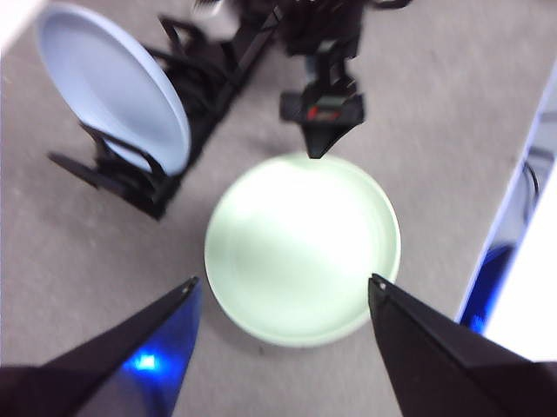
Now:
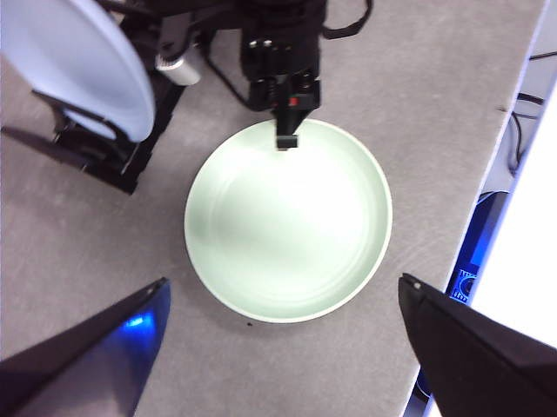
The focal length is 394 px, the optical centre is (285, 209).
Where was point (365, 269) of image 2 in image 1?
hidden
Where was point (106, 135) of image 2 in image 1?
[142, 166]
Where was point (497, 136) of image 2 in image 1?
[508, 184]
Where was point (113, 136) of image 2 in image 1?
[148, 167]
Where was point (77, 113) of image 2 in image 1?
[117, 144]
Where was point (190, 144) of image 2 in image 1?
[218, 178]
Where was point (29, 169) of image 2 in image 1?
[67, 192]
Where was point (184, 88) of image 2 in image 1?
[216, 126]
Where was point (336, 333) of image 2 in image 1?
[345, 365]
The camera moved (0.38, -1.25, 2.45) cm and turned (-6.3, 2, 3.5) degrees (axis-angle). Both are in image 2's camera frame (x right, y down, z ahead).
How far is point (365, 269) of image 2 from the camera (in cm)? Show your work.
In image 1: hidden, so can't triangulate
Estimated depth ~ 36.9 cm
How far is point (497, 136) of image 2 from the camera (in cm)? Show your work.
In image 1: (508, 184)
Lens distortion: small
With the camera's turn undone = (508, 184) rotated by (6.3, -2, -3.5) degrees = (490, 128)
Disparity in y = 128 - 136 = -8 px, too small to triangulate
Estimated depth ~ 37.6 cm
